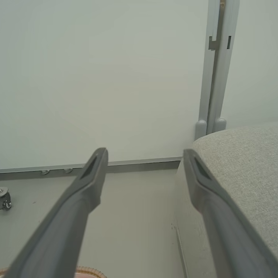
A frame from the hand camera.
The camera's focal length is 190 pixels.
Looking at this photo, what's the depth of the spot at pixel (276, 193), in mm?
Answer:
About 241 mm
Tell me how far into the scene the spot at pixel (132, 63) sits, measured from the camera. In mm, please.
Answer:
About 605 mm
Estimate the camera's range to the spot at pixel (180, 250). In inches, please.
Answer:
About 21.1 in
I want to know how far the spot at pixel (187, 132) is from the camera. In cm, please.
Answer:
About 72.5 cm
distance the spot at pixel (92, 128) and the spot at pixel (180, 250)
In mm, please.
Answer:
About 510 mm
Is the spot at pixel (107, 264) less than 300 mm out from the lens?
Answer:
No
